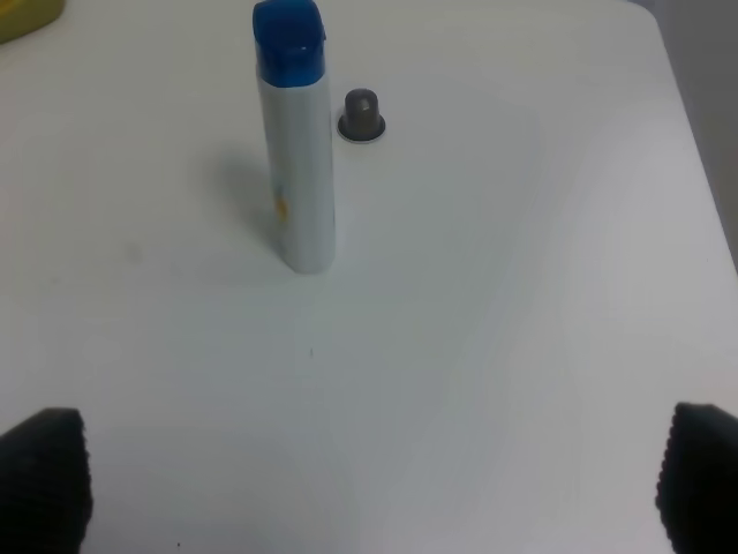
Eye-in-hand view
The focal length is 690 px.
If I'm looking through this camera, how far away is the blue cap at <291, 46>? The camera is separated from the blue cap at <291, 46> by 31 cm.
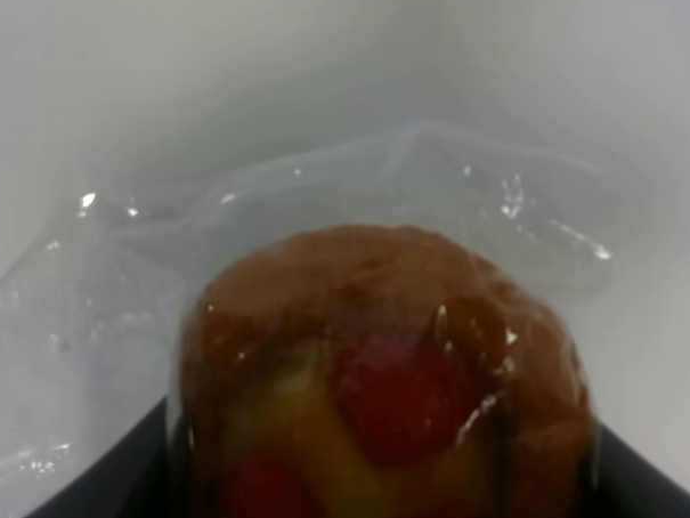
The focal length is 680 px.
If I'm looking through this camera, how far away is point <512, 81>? The camera is separated from point <512, 81> by 21 cm.
